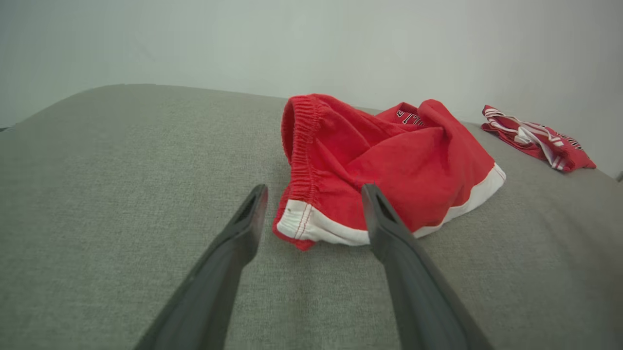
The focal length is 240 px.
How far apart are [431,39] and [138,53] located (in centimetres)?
65.9

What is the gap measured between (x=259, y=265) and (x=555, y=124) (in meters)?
1.005

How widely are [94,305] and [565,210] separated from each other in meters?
0.448

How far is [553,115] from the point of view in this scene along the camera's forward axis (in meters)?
0.695

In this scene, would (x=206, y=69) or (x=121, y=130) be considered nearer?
(x=121, y=130)

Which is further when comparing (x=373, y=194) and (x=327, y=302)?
(x=327, y=302)

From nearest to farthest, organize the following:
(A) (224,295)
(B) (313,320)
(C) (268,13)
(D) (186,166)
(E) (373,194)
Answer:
(A) (224,295), (E) (373,194), (B) (313,320), (D) (186,166), (C) (268,13)

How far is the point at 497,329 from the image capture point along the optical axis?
0.504 ft

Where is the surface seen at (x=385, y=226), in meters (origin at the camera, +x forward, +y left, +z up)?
(0.079, -0.025, -0.019)

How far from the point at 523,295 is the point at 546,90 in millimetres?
772

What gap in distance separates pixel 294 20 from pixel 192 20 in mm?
209

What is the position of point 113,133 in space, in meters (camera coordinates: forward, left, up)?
(0.248, 0.210, 0.038)

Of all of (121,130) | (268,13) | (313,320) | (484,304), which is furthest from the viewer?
(268,13)

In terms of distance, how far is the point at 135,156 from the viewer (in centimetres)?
22.0

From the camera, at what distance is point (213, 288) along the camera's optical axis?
62 mm

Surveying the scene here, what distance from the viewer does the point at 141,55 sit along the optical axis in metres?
0.499

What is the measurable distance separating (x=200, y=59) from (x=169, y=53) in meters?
0.065

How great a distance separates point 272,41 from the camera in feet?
1.686

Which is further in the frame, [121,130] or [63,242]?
[121,130]

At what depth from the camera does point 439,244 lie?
197mm

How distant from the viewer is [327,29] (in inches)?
20.19

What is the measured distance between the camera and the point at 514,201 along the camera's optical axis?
25.7cm

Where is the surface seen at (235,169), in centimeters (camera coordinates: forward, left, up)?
(22.4, 6.9, -0.1)
